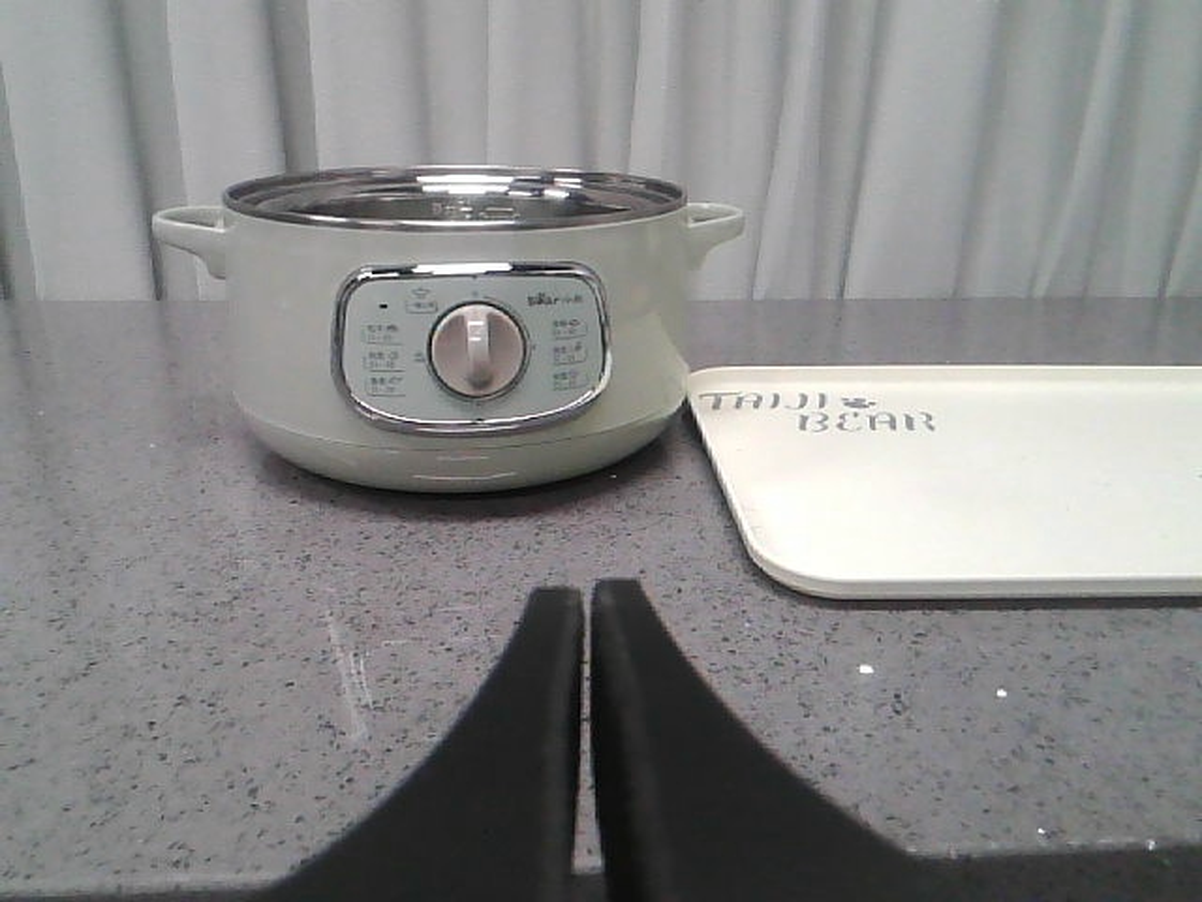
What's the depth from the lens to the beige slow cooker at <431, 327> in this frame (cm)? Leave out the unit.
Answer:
39
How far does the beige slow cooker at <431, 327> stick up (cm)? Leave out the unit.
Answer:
13
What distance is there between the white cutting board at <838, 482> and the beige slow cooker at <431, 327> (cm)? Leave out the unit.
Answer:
21
